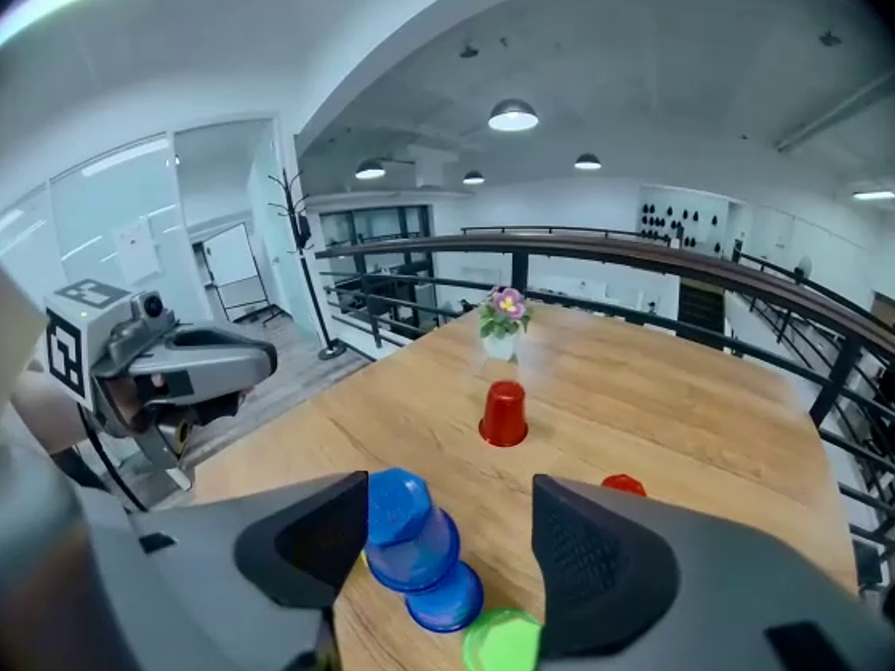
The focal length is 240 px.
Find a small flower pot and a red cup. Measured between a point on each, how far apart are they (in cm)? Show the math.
Small flower pot: pixel (498, 317), depth ~ 44.0 cm
Red cup: pixel (505, 412), depth ~ 30.6 cm
Gap in the image plane ~ 14.9 cm
Depth gap = 44.0 - 30.6 = 13.4 cm
Straight-line distance = sqrt(gap in the image plane**2 + depth gap**2) = sqrt(14.9**2 + 13.4**2) = 20.0 cm
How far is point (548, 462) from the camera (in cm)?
29.7
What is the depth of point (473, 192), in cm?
544.7
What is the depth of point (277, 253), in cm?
233.5
